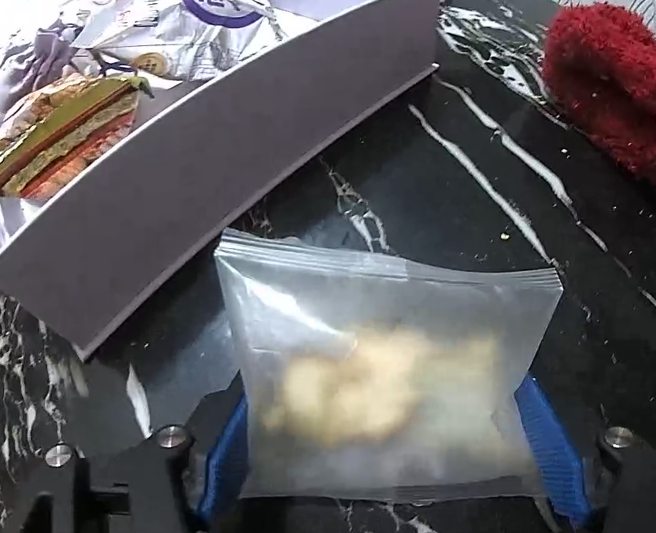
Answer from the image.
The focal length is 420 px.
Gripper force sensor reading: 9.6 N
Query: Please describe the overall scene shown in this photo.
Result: A gripper with blue pads is positioned around a translucent resealable bag with pale yellow contents, above a black surface with white marble-like veins. Behind the bag is an open, greyish-purple box containing shiny silver packaging and a colourful packet. A fuzzy red item lies in the upper right corner.
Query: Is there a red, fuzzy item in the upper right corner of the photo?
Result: Yes, there is.
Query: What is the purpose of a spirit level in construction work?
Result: A spirit level is used to check whether a surface is perfectly horizontal or vertical.
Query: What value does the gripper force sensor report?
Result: The gripper force sensor reports 9.6 N.
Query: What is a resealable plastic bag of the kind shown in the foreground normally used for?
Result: Storing and protecting small items or food.
Query: If I'm looking through this camera, how far away is the black marble table @ (460,207)? Round it.
Result: approx. 0.15 m
